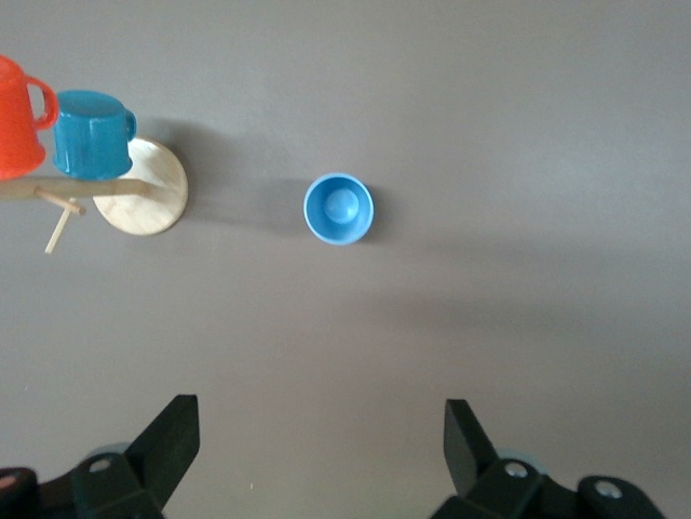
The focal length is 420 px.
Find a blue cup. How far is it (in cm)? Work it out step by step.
Position in the image: (94, 129)
Opposite edges: (94, 92), (94, 180)
Apparent span = 180 - 92 = 88 px
Real span ≈ 8.9 cm
Distance from the camera = focal length × real span / apparent span = 420 × 8.9 / 88 = 42.5 cm
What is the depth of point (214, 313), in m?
0.607
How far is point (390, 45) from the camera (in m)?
0.536
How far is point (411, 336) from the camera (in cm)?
61.0
